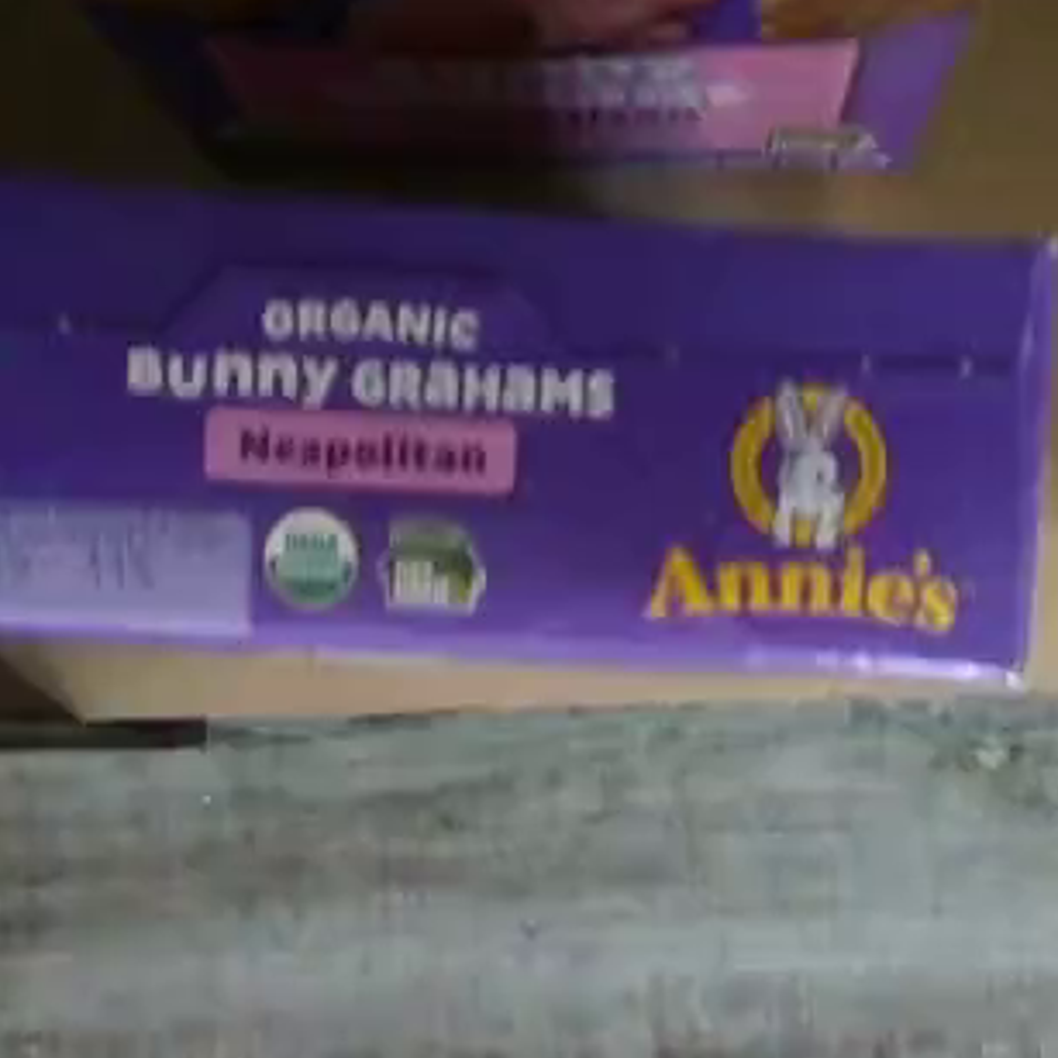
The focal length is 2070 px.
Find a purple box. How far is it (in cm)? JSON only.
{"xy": [229, 422], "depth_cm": 20.9}
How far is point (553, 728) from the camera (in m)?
0.484
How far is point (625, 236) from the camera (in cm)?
20.9
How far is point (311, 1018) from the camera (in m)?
0.484
